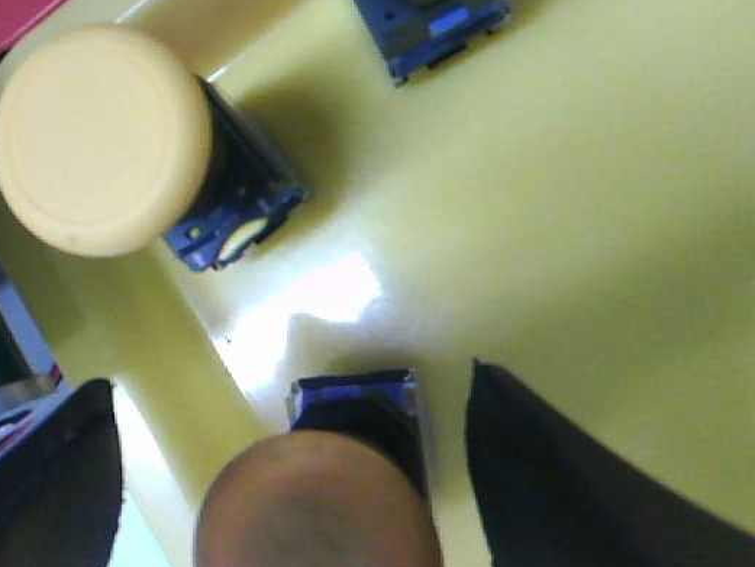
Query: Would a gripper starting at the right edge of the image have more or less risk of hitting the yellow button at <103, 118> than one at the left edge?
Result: Less
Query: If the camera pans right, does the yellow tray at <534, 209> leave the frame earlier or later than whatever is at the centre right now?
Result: Later
